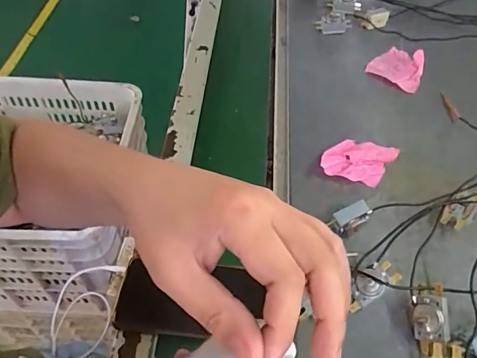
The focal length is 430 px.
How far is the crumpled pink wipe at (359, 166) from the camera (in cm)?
52.4
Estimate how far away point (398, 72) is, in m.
0.642
